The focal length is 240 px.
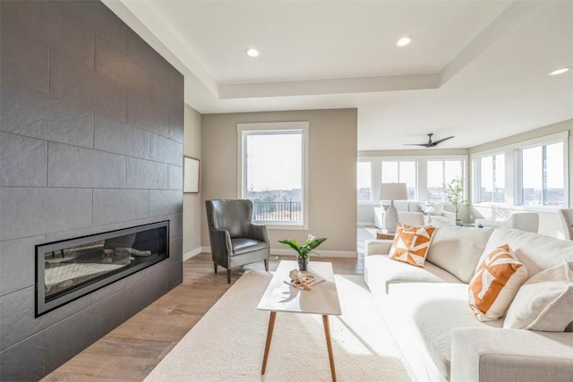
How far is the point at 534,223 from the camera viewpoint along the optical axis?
11.4 ft

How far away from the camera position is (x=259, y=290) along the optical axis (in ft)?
9.02

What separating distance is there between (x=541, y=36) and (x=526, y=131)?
501 centimetres

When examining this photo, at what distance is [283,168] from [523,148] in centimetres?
630

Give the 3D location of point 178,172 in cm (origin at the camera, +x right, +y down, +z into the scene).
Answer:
(-130, -23, 295)

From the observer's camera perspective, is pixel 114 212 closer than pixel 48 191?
No

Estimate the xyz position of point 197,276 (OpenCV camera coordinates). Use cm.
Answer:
(-116, 112, 318)

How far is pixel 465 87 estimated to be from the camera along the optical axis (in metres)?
3.33

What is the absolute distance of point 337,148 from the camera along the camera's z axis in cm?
418

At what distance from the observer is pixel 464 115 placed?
461cm

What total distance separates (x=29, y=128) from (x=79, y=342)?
4.75 ft

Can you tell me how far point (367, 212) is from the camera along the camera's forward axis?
27.8ft

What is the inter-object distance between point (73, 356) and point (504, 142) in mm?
9135

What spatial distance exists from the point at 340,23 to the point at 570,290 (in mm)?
2539

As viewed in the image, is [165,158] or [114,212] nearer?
[114,212]

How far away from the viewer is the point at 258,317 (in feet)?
7.13

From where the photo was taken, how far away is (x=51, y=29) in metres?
1.52

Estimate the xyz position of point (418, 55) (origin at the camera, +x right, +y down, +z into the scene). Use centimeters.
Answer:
(157, -161, 292)

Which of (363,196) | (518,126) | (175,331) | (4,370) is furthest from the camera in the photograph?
(363,196)

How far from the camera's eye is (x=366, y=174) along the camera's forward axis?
8594mm

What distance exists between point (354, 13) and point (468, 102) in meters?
2.84

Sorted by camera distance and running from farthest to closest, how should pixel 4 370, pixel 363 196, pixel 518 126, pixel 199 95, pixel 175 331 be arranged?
pixel 363 196
pixel 518 126
pixel 199 95
pixel 175 331
pixel 4 370
